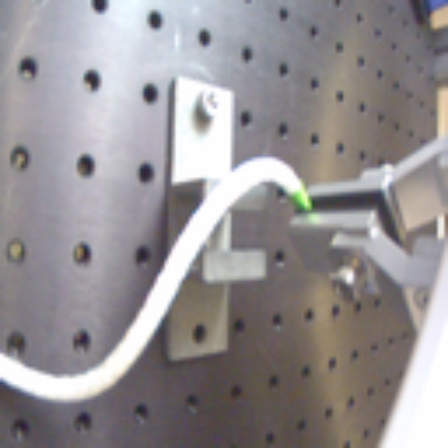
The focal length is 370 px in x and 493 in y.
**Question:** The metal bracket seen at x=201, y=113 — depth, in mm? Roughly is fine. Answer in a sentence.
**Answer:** It's about 153 mm away.

